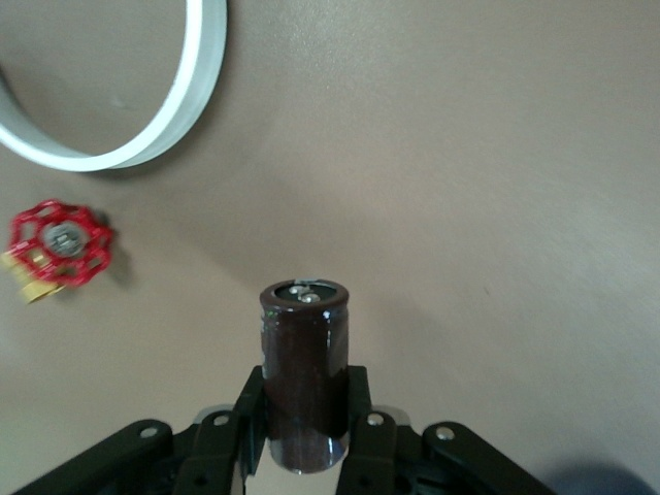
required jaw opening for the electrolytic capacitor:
2.9 centimeters
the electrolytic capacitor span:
6.5 centimeters
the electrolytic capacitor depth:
12.6 centimeters
